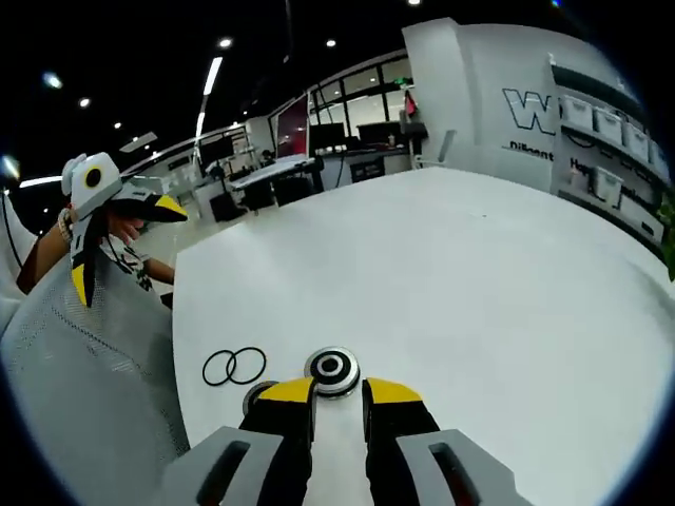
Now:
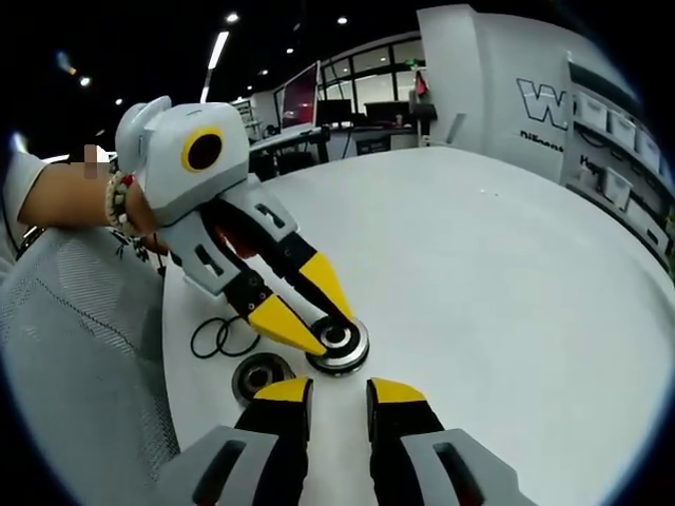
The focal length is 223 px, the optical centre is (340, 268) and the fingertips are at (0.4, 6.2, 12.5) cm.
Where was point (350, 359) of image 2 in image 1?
[343, 384]
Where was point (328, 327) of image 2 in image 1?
[323, 358]
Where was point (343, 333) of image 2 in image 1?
[336, 363]
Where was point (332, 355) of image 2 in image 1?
[327, 382]
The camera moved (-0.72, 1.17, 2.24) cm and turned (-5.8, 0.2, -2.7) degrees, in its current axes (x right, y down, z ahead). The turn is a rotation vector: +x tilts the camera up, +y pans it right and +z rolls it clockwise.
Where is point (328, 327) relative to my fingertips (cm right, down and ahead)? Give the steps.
Match in image 1: (323, 358)
Lens distortion: small
With the camera's turn undone = (323, 358) rotated by (5.8, -0.2, 2.7) degrees = (319, 332)
Disparity in x = 319 - 328 = -9 px, too small to triangulate
Depth ≈ 14.6 cm
Right of the camera = (x - centre x) * depth / focal length = (328 - 340) * 14.6 / 223 = -0.8 cm
Down from the camera = (y - centre y) * depth / focal length = (327 - 268) * 14.6 / 223 = 3.9 cm
From the fingertips = (right, down, depth) - fingertips = (-0.8, 3.9, 14.6) - (0.4, 6.2, 12.5) = (-1.2, -2.3, 2.1) cm
Between the fingers? no
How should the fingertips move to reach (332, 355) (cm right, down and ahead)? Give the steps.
Match in image 1: (327, 382)
Lens distortion: small
With the camera's turn undone = (327, 382) rotated by (5.8, -0.2, 2.7) degrees = (322, 354)
Disparity in x = 322 - 332 = -10 px
Pixels from centre = 322 - 340 = -18 px
Depth = (focal length * move right - pixels from centre * move ahead) / disparity = (223 * (-0.72) - (-18) * 2.24) / (-10) = (-160.56 - (-40.32)) / (-10) = -120.24 / (-10) = 12.0 cm
Right of the camera ≈ -0.4 cm
Down from the camera ≈ 5.0 cm
From the fingertips = (right, down, depth) - fingertips = (-0.4, 5.0, 12.0) - (0.4, 6.2, 12.5) = (-0.8, -1.2, -0.5) cm
Between the fingers? maybe
